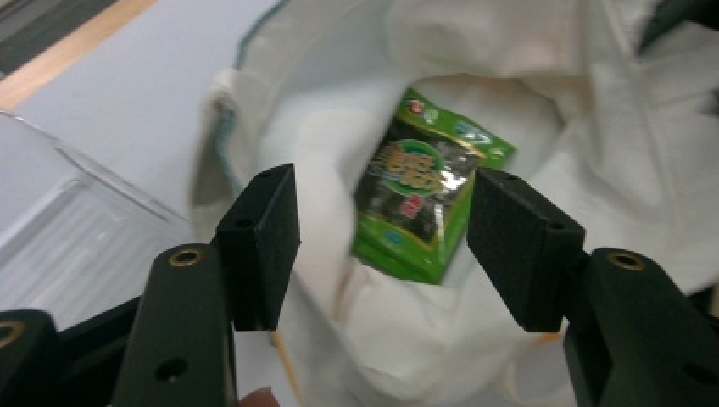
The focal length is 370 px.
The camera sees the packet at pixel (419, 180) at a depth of 271 millimeters.
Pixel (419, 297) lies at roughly 206 millimeters from the camera.
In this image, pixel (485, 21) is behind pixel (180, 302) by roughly 224 millimeters.
